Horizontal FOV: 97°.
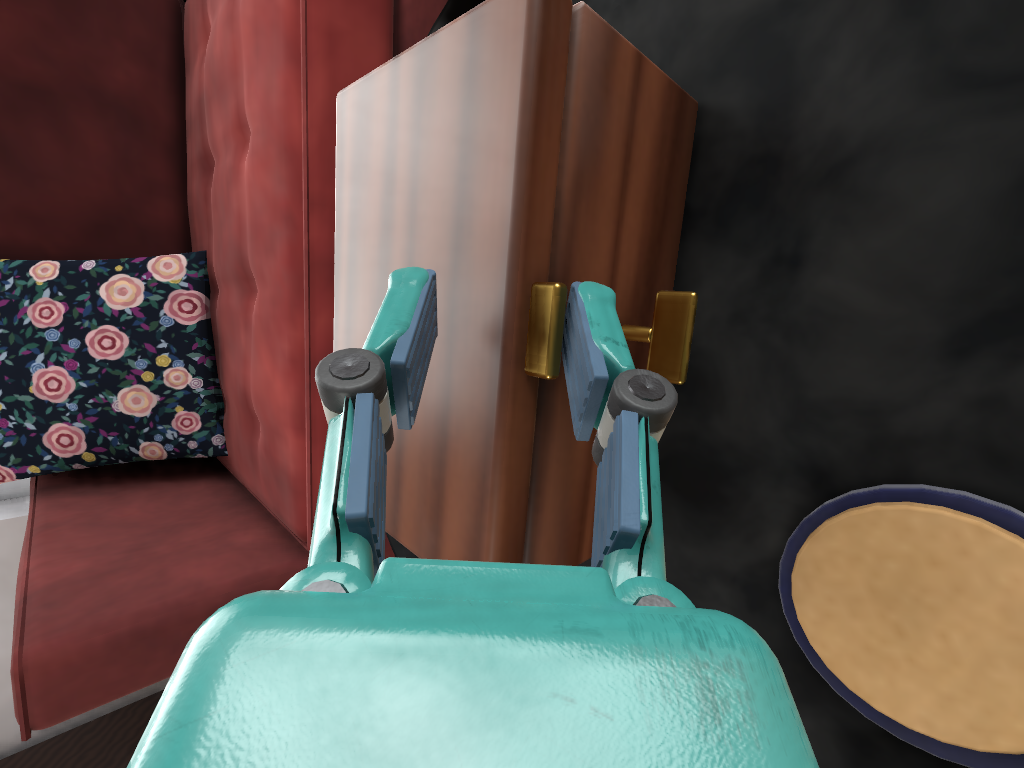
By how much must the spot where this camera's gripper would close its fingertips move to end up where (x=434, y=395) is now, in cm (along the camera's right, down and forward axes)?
(-2.6, 1.9, 3.5)

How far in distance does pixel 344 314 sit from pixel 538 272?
0.117 m

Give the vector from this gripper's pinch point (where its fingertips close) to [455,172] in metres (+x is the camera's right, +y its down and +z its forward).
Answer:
(-0.016, -0.057, 0.018)

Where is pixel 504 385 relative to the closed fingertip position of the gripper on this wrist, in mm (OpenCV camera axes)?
(1, 15, 9)

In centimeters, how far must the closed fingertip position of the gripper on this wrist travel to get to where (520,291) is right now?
1.6

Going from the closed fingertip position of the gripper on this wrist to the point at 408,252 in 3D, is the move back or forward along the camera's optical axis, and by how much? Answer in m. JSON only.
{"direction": "forward", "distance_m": 0.041}

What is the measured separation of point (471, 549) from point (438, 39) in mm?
177

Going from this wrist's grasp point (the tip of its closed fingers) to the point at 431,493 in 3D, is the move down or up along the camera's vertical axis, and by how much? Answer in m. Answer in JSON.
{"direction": "down", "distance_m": 0.057}

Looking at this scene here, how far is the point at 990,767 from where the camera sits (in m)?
0.141

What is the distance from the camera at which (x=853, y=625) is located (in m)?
0.159

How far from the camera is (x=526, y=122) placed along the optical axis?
131 millimetres

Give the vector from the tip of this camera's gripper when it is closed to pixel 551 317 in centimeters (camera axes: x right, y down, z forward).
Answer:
(1.5, -0.5, 0.2)

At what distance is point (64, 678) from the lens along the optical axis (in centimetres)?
43.5

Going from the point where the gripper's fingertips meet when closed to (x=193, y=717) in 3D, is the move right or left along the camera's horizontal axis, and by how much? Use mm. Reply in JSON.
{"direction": "left", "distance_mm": 27}

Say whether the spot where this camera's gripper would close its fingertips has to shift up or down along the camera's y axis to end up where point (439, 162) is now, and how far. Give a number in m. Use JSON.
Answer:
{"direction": "up", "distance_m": 0.063}

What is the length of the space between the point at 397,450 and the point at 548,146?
5.07 inches

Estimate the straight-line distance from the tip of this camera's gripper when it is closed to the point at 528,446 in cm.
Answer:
4.2

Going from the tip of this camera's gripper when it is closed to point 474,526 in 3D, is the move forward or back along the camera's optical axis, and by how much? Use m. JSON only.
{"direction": "forward", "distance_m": 0.023}

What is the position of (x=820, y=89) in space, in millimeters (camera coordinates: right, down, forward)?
(112, -107, 165)

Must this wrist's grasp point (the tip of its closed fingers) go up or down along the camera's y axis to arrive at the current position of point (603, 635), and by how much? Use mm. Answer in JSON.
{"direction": "down", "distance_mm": 44}
